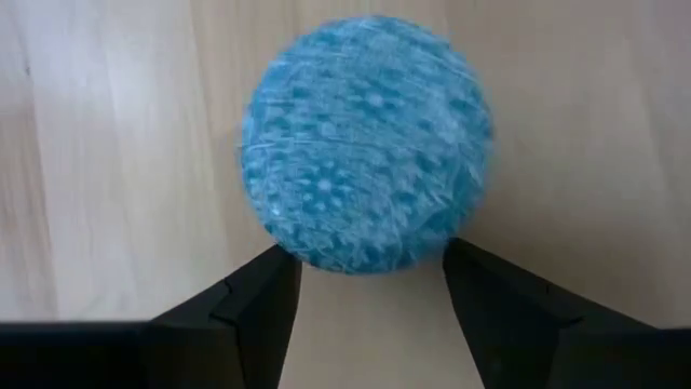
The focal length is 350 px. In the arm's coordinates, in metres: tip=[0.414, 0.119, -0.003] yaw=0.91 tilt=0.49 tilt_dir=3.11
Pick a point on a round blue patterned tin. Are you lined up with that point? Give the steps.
Round blue patterned tin: pixel (367, 172)
Where the gripper would land: (378, 253)
Offset right in the image ~ 0.006 m, ignoring height (the point only appears left of the landing spot because of the viewpoint)
Offset up in the image ~ 0.022 m
Image right, in the arm's axes = (cos(yaw), sin(yaw)) = (cos(0.91), sin(0.91)) = (0.614, 0.790)
Image up, in the arm's axes = (-sin(yaw), cos(yaw)) = (-0.790, 0.614)
Move = offset right * image right + offset up * image up = 0.006 * (0.614, 0.790) + 0.022 * (-0.790, 0.614) = (-0.014, 0.018) m
New position = tip + move = (0.414, 0.119) + (-0.014, 0.018) = (0.400, 0.137) m
Distance to move = sqrt((-0.014)**2 + 0.018**2) = 0.023 m
Lined up (within 0.02 m)? 0.023 >= 0.02, so no
